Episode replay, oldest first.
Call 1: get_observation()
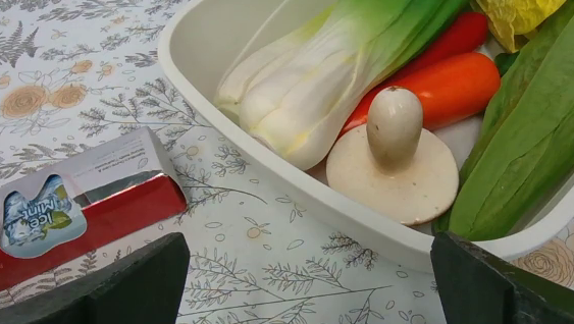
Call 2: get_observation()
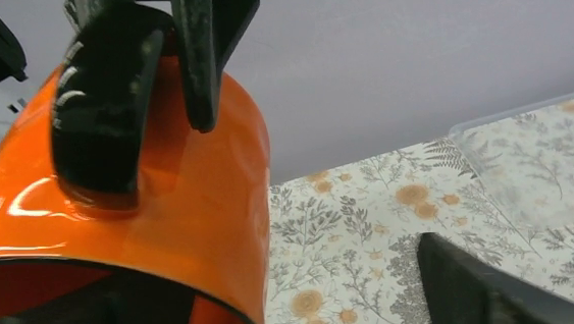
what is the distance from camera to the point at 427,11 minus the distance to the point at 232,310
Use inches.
21.9 inches
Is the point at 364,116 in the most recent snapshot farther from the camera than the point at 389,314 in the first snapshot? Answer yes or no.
Yes
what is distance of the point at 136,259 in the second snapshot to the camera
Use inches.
3.5 inches
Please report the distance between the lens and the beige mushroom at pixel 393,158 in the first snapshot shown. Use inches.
9.6 inches
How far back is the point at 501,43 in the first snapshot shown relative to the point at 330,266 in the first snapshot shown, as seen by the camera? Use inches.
3.5 inches
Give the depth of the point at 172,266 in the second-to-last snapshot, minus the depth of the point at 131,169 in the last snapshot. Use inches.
1.9 inches
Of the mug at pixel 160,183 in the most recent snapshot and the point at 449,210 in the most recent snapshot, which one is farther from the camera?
The point at 449,210 in the most recent snapshot
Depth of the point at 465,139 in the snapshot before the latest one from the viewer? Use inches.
12.1 inches
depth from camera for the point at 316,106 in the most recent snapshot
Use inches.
28.5 inches
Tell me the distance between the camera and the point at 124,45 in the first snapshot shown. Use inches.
17.1 inches
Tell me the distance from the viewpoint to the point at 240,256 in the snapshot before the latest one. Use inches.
11.1 inches
